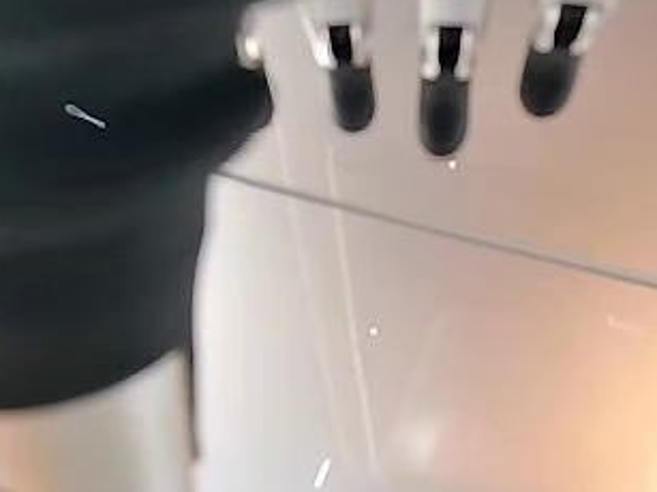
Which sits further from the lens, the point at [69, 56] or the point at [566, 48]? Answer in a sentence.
For the point at [566, 48] versus the point at [69, 56], the deeper object is the point at [566, 48].
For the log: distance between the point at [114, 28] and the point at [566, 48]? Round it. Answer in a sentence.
The distance from the point at [114, 28] to the point at [566, 48] is 13 cm.
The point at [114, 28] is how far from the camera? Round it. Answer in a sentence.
The estimated depth of the point at [114, 28] from the camera is 6 cm.
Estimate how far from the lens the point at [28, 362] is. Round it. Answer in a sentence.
The point at [28, 362] is at a depth of 7 cm.
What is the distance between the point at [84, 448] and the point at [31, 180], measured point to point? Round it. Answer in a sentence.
Going straight from the point at [84, 448] to the point at [31, 180] covers 3 cm.
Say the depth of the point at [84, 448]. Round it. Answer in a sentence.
The scene depth at the point at [84, 448] is 7 cm.
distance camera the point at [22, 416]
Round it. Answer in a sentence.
The distance between the lens and the point at [22, 416] is 7 cm.
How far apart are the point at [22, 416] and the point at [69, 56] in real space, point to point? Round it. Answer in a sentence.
The segment joining the point at [22, 416] and the point at [69, 56] has a length of 4 cm.
